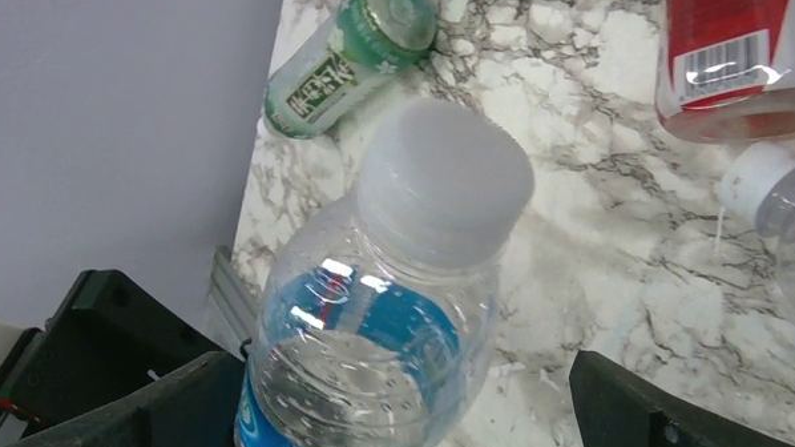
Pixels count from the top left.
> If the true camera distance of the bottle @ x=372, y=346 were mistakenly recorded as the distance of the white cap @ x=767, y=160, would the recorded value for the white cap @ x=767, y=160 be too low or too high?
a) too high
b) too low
b)
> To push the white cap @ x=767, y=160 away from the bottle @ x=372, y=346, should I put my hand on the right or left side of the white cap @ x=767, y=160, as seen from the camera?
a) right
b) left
b)
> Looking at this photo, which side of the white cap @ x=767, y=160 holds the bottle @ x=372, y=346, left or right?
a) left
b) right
a)
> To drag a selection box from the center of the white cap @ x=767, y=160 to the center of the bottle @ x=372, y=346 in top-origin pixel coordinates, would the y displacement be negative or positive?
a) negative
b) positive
b)
